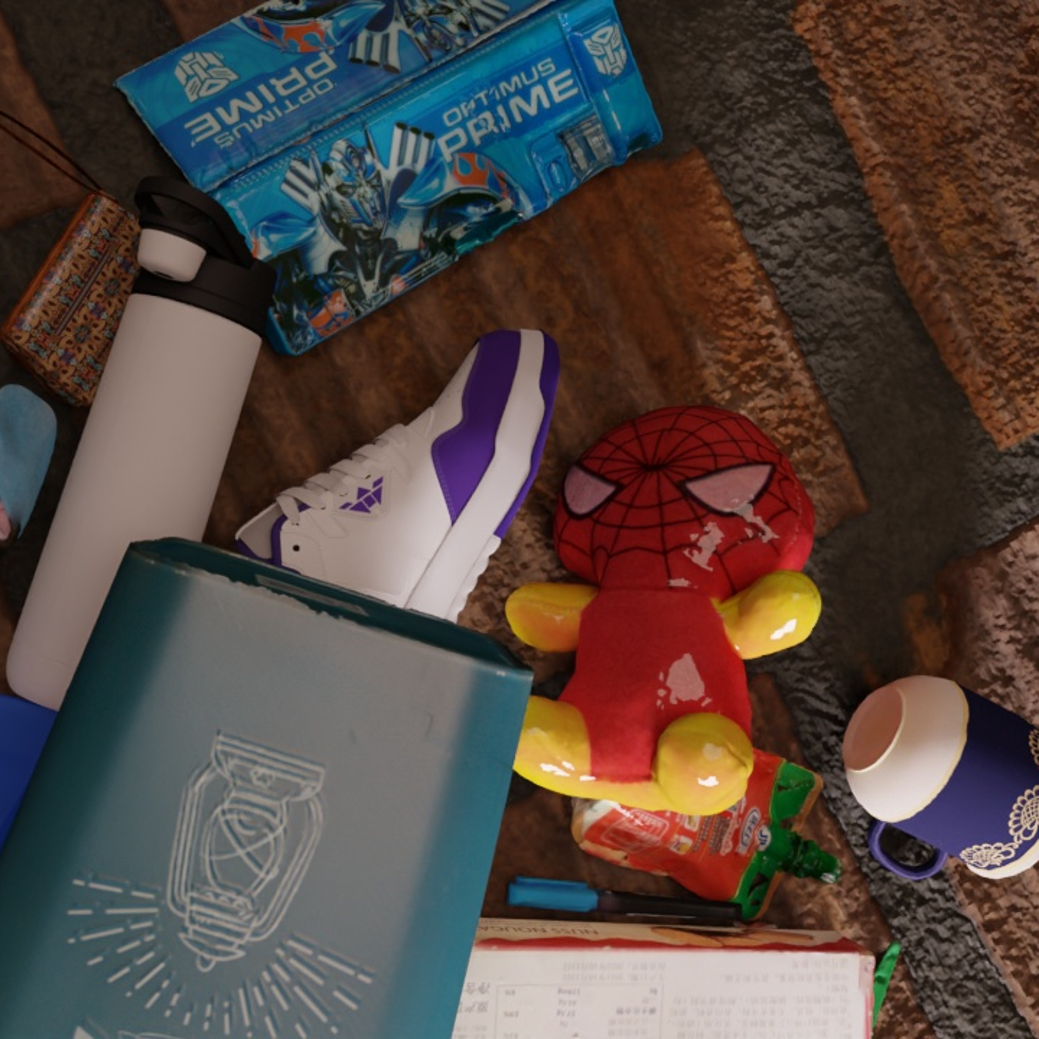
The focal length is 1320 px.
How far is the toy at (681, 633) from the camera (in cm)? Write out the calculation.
Edge pixels: (681, 406), (681, 814)
Real size ≈ 19.8 cm
Size in pixels = 814 - 406 = 408 px
Distance from the camera = focal length * real size / size in pixels = 1320 * 19.8 / 408 = 64.1 cm
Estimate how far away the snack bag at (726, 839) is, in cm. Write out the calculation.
Edge pixels: (578, 846), (820, 780)
Real size ≈ 13.0 cm
Size in pixels = sqrt((820 - 578)^2 + (846 - 780)^2) = 251 px
Distance from the camera = focal length * real size / size in pixels = 1320 * 13.0 / 251 = 68.4 cm
